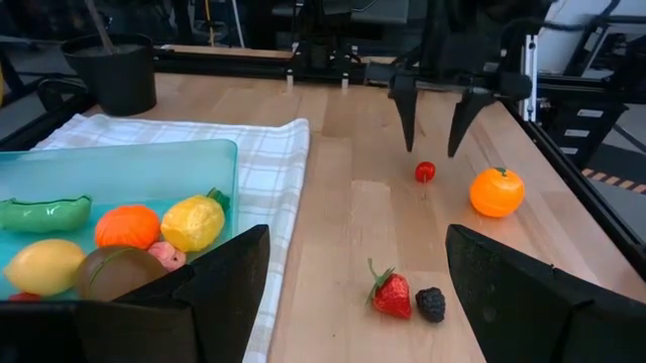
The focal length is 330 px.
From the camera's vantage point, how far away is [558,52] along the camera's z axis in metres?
2.804

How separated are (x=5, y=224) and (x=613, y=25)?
366.2cm

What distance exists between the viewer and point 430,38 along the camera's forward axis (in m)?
0.371

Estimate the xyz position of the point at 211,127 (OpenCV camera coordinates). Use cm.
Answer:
(-17.1, -8.6, 48.6)

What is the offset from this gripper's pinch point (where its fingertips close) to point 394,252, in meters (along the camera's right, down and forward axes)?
(0.057, 0.047, 0.212)

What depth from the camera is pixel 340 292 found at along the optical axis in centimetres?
28.4

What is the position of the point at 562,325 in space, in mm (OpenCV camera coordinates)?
(42, 25, 58)

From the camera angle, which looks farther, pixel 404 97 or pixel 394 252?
pixel 404 97

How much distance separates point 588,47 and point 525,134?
3081mm

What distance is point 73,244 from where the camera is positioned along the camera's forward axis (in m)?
0.265

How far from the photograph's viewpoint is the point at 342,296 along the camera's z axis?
0.281 m

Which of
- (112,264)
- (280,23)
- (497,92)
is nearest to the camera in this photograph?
(112,264)

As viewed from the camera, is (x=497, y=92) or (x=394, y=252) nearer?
(x=394, y=252)

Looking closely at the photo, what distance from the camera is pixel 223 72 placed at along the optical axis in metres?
0.652

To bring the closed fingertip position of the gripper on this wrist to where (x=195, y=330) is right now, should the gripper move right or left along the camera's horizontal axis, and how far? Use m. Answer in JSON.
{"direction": "left", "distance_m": 0.035}

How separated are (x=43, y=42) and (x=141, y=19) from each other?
1226mm

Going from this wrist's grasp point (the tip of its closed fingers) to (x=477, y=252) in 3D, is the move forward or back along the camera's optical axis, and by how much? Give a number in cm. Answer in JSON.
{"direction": "back", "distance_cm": 2.5}

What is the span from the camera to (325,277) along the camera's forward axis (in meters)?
0.295

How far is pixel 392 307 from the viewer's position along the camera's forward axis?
0.853 feet

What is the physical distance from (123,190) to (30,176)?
81 mm

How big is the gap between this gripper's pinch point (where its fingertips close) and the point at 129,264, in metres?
0.206

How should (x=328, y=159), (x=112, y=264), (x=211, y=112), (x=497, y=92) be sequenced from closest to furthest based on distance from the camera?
1. (x=112, y=264)
2. (x=497, y=92)
3. (x=328, y=159)
4. (x=211, y=112)

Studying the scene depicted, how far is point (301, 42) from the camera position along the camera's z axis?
68.3cm

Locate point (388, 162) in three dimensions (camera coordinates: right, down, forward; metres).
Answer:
(0.083, -0.030, 0.440)

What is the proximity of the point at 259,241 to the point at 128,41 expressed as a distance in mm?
566

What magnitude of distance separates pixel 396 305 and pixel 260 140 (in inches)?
11.61

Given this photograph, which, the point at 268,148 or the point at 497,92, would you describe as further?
the point at 268,148
